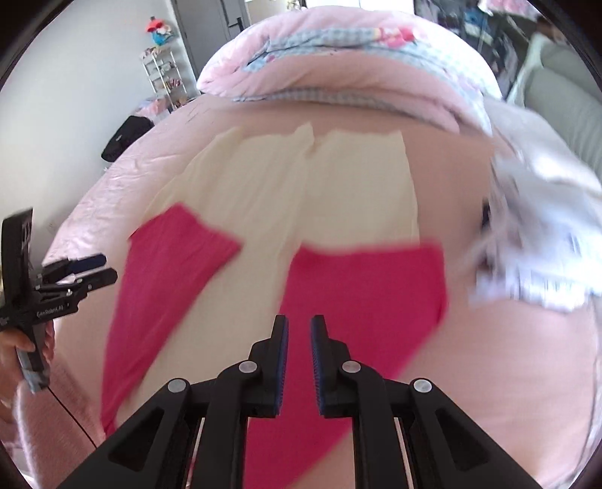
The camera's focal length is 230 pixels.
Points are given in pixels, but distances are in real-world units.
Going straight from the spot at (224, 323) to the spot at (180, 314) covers 2.6 inches.
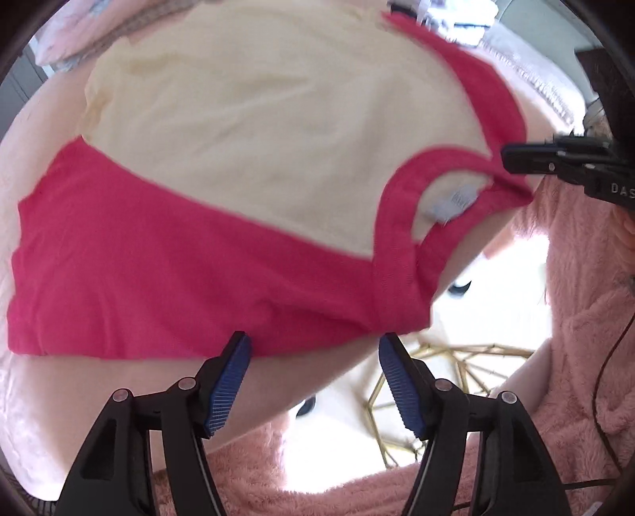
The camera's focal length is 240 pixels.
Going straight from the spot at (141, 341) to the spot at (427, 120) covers 9.6 inches.
